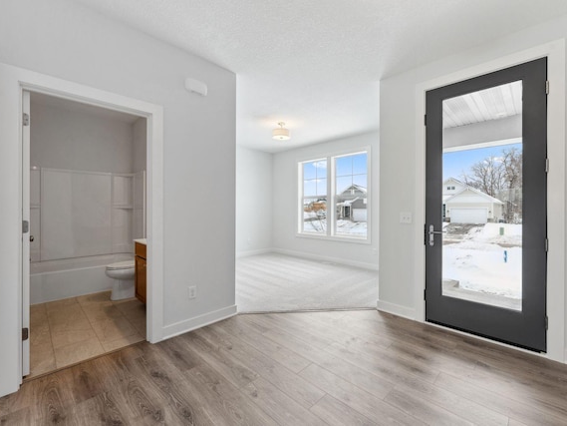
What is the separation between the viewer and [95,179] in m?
4.27

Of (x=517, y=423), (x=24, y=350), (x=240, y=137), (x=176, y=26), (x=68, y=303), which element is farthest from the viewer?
(x=240, y=137)

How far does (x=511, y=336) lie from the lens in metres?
2.34

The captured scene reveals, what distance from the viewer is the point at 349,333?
263 centimetres

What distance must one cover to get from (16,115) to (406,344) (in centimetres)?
340

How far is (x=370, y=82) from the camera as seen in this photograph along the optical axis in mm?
3311

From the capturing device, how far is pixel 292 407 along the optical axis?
65.1 inches

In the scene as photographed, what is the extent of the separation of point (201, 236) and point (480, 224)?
272 centimetres

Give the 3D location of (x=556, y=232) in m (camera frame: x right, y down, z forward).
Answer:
(2.18, 0.16, 2.15)

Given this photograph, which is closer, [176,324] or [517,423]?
[517,423]

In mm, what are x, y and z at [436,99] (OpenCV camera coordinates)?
(1579, -1167, 2780)

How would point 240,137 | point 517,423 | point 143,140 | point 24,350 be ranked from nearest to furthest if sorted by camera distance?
1. point 517,423
2. point 24,350
3. point 143,140
4. point 240,137

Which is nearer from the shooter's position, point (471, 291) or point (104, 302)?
point (471, 291)

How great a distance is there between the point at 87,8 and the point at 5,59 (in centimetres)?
72

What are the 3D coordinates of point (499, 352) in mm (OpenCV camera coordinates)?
(1813, 1169, 2256)

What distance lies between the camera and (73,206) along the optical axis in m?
4.07

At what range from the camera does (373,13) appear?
2146 mm

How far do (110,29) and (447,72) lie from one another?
308cm

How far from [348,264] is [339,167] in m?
2.16

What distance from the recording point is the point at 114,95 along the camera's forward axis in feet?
7.33

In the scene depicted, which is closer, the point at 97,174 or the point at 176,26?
the point at 176,26

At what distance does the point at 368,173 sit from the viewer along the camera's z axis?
5.48 meters

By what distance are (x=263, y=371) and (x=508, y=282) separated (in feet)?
7.34
